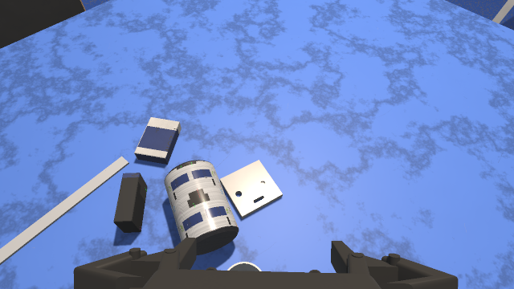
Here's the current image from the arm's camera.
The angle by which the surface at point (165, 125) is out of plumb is 90°.
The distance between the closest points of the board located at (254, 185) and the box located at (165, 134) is 0.09m.
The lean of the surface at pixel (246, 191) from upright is 90°.
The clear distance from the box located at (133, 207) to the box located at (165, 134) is 0.04m.
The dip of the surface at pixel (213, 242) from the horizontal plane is 90°.
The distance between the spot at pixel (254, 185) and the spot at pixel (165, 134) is 0.17m.
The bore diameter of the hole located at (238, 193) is 0.01m.
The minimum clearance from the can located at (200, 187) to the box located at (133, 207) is 0.03m.
